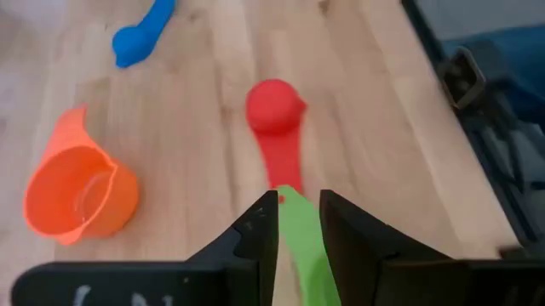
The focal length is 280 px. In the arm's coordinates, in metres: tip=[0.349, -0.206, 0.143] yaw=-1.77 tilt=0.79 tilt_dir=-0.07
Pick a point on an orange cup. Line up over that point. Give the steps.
Orange cup: pixel (82, 189)
Spot straight below the gripper: (307, 246)
Gap right in the image ≈ -0.229 m
Gap up in the image ≈ 0.056 m
Image right, in the arm's axes = (cos(yaw), sin(yaw)) = (cos(-1.77), sin(-1.77)) = (-0.198, -0.980)
Image up, in the arm's axes = (-sin(yaw), cos(yaw)) = (0.980, -0.198)
Move = gap right · image right + gap up · image up = -0.229 · (-0.198, -0.980) + 0.056 · (0.980, -0.198) = (0.100, 0.213) m
Target = tip + move = (0.349, -0.206) + (0.100, 0.213) = (0.449, 0.007) m
Distance to move = √(0.100² + 0.213²) = 0.235 m
Lined up already (within 0.02 m)? 0.235 ≥ 0.02, so no
